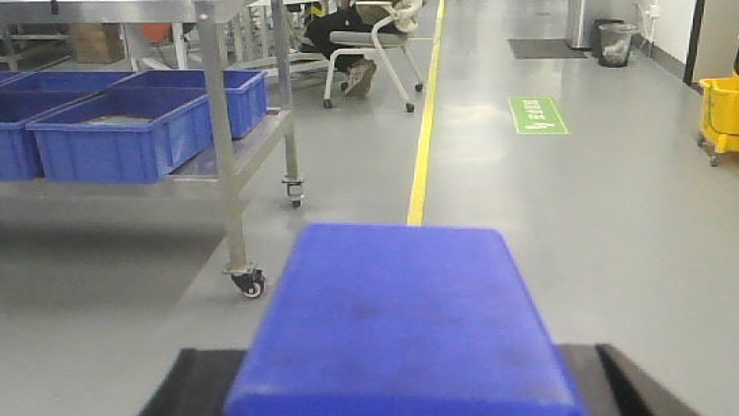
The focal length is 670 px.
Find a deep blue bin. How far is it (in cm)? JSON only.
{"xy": [406, 415], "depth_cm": 7.3}
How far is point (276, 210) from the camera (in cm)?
257.7
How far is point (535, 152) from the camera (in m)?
3.114
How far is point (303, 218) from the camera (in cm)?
252.3
